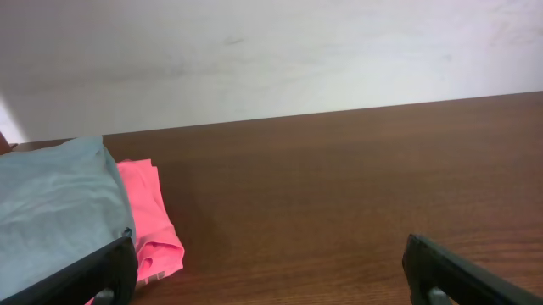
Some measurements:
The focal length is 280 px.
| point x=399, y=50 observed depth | 579 millimeters |
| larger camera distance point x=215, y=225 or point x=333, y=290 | Point x=215, y=225 |
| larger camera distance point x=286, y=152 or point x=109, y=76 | Point x=109, y=76 |
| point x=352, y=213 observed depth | 346 millimeters |
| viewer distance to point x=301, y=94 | 613 millimeters |
